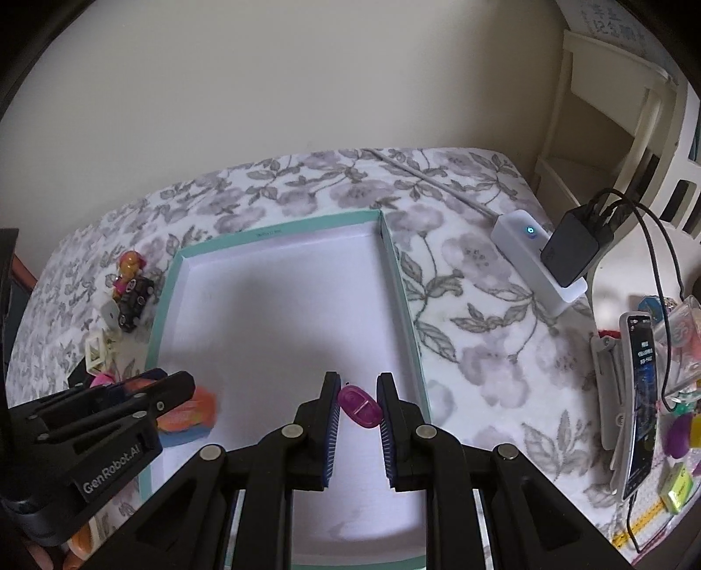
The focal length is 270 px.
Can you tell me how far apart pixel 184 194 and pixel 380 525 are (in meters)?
0.526

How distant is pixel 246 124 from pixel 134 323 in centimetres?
34.5

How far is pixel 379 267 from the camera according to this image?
24.9 cm

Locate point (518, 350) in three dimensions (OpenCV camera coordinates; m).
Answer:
(0.138, 0.035, 0.198)

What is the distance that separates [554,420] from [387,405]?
0.178m

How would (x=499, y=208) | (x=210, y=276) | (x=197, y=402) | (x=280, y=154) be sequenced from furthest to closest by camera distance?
(x=280, y=154) → (x=499, y=208) → (x=210, y=276) → (x=197, y=402)

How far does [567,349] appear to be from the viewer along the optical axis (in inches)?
7.54

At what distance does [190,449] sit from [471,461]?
21.7cm

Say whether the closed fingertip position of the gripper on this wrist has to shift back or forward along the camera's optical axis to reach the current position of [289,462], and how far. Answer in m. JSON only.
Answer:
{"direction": "back", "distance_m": 0.064}

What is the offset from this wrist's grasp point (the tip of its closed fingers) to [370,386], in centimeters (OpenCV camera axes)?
(1.0, 2.1, 6.5)

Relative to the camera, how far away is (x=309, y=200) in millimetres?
312

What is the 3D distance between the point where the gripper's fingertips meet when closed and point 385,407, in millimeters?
39

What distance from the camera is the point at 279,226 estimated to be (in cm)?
25.3

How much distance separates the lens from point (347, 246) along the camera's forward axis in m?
0.265

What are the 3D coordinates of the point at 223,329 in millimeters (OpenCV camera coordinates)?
(-123, 19, 229)

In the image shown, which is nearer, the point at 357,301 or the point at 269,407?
the point at 269,407

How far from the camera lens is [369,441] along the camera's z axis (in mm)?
174

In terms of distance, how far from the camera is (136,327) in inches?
9.61

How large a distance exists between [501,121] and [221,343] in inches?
20.49

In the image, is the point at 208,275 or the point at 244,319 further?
the point at 208,275

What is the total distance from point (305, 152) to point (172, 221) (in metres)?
0.241

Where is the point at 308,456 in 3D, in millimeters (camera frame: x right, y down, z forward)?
(-14, 43, 69)

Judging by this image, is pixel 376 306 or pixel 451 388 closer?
pixel 451 388

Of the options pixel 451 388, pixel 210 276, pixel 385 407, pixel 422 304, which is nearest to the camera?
pixel 385 407

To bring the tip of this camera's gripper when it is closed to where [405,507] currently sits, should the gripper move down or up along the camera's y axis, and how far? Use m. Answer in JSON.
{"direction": "down", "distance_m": 0.100}

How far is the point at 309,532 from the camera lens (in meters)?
0.141

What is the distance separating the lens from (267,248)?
0.270 metres
